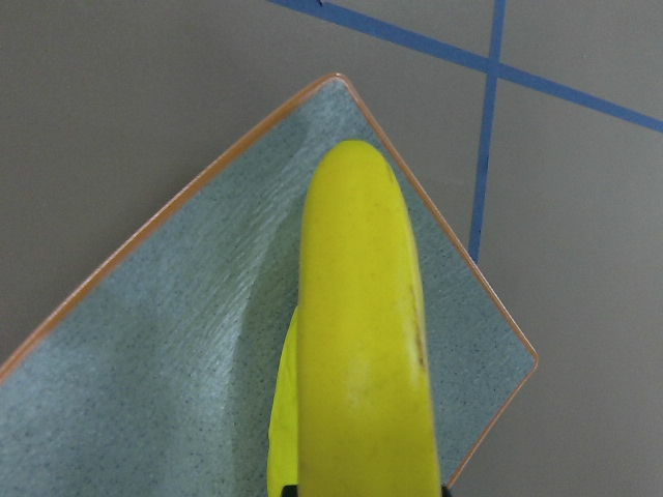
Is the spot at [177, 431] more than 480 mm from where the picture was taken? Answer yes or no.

No

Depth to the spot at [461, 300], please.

~263 mm

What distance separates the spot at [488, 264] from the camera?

~348 mm

